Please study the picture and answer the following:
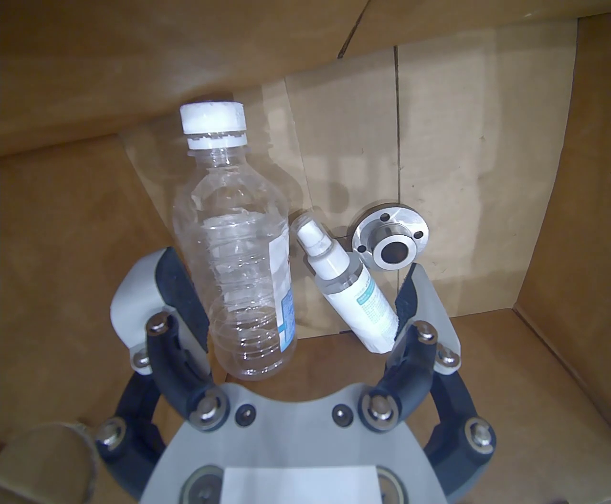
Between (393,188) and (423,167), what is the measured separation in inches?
0.87

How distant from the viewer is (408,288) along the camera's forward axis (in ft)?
0.371

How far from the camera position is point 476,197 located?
0.509 ft

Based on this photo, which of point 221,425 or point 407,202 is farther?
point 407,202

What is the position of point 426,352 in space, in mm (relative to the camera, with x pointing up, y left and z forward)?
(-34, -45, 77)

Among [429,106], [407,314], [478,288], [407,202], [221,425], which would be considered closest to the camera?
[221,425]

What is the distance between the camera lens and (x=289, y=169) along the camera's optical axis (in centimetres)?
15.2

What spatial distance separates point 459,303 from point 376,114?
173 mm

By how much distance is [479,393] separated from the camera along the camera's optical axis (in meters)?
0.153

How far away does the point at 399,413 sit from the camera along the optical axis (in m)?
0.060

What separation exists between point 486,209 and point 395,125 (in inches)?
3.65

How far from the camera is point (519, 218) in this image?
0.525 feet

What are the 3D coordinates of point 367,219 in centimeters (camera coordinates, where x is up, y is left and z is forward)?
(2.5, -5.1, 16.3)

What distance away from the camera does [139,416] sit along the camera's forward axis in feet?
0.233

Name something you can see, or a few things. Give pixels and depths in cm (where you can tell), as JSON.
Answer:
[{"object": "round metal flange", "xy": [392, 235]}, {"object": "box wall", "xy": [478, 142], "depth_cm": 13.8}, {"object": "clear plastic bottle", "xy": [233, 248]}, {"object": "small white spray bottle", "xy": [352, 286]}]

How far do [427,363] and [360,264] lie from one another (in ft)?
0.333

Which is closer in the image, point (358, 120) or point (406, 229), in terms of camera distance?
point (358, 120)

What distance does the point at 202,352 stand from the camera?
88 mm
